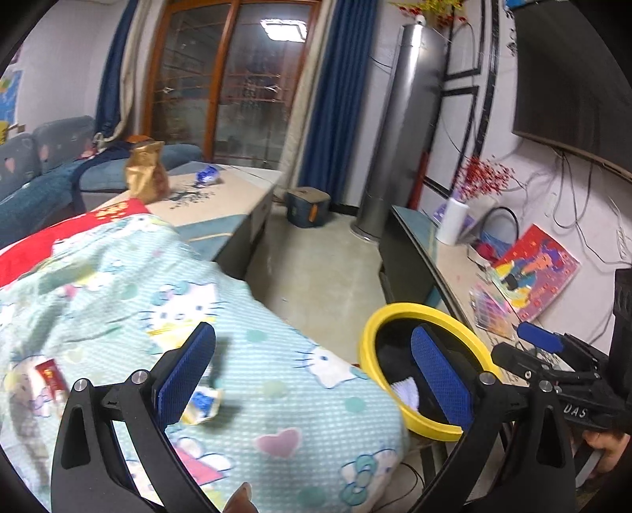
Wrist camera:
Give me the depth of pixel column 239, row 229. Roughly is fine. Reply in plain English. Approximately 822 mm.
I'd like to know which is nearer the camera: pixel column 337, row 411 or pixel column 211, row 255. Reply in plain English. pixel column 337, row 411
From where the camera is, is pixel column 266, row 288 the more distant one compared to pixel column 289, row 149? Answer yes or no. No.
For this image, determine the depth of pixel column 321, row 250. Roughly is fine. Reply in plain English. I'd say 1611 mm.
